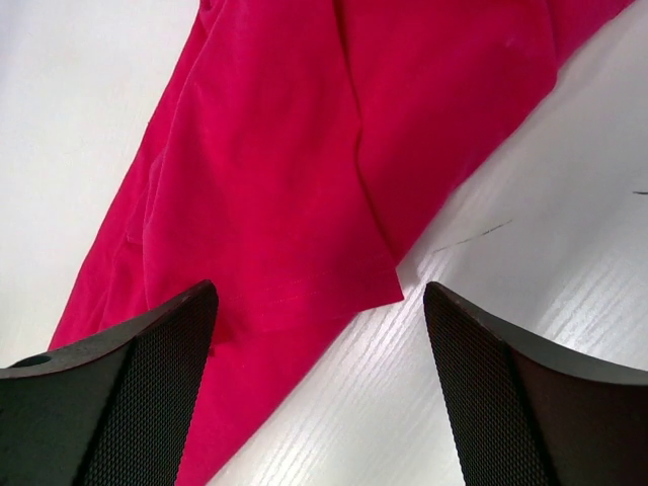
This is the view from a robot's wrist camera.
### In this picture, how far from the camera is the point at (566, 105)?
Approximately 5.9 in.

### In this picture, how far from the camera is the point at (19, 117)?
Approximately 11.6 in.

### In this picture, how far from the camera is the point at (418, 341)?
Approximately 7.3 in.

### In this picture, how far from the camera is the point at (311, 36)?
Approximately 6.5 in.

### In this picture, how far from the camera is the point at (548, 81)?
Approximately 5.5 in.

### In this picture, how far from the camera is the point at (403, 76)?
Approximately 6.2 in.

